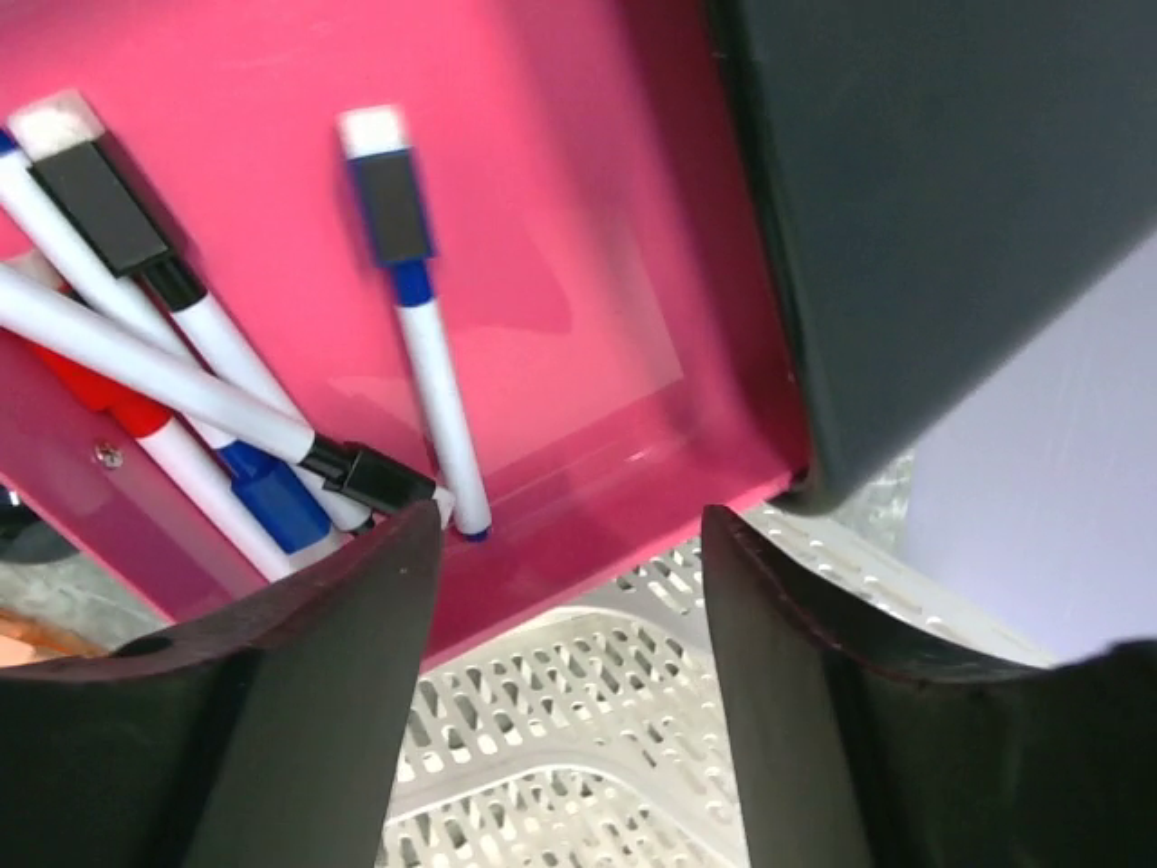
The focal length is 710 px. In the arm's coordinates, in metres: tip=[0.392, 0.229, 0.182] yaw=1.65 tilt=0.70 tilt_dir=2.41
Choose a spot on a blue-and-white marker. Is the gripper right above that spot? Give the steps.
Blue-and-white marker: pixel (375, 143)
Where the gripper would land: (481, 440)
Gap right in the picture ~ -0.022 m
Gap up in the picture ~ 0.073 m
Picture right, in the arm's axes = (cos(yaw), sin(yaw)) = (cos(1.65), sin(1.65)) = (-0.079, 0.997)
Picture up, in the arm's axes = (-sin(yaw), cos(yaw)) = (-0.997, -0.079)
Move = gap right * picture right + gap up * picture up = -0.022 * (-0.079, 0.997) + 0.073 * (-0.997, -0.079) = (-0.071, -0.028) m
New position = tip + move = (0.392, 0.229) + (-0.071, -0.028) = (0.321, 0.201) m
Length of the move = sqrt((-0.071)**2 + (-0.028)**2) = 0.076 m
Lined up (within 0.02 m)? 0.076 >= 0.02, so no
